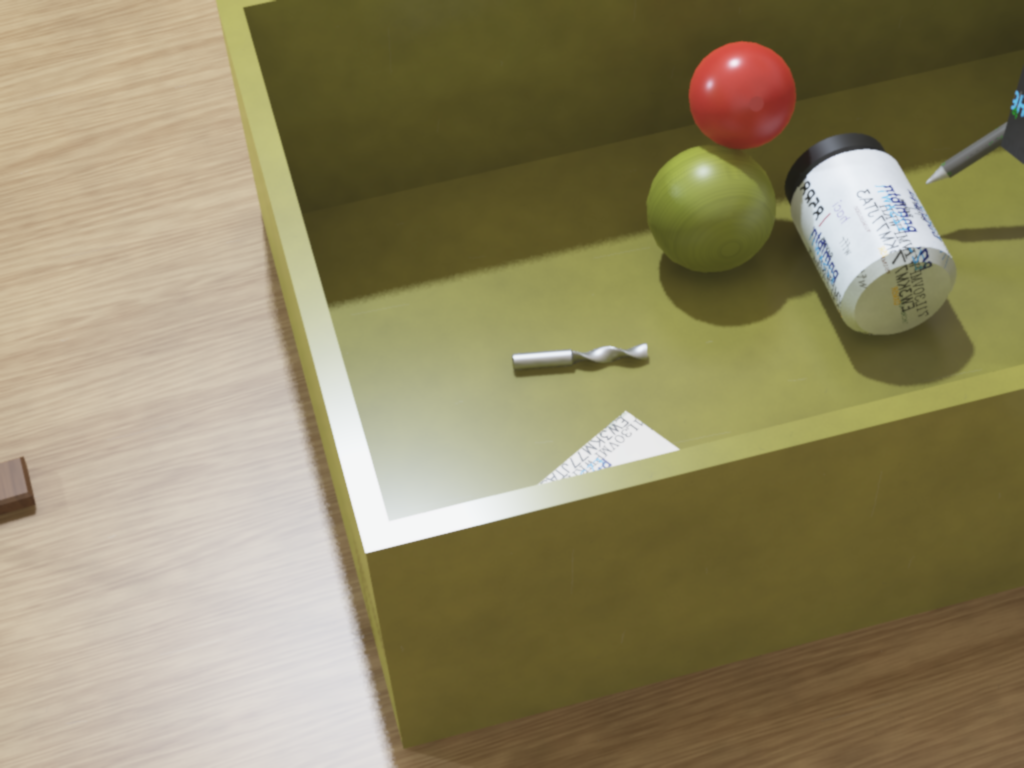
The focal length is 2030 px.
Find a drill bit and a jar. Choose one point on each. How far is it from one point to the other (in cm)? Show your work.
Drill bit: pixel (575, 357), depth ≈ 117.1 cm
Jar: pixel (868, 235), depth ≈ 113.7 cm
Offset in the image plane ≈ 17.6 cm
Depth offset = 117.1 − 113.7 = 3.4 cm
Total distance = √(offset in the image plane² + depth offset²) = √(17.6² + 3.4²) = 17.9 cm
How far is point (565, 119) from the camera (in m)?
1.268
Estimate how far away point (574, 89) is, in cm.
125.1
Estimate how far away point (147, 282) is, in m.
1.242
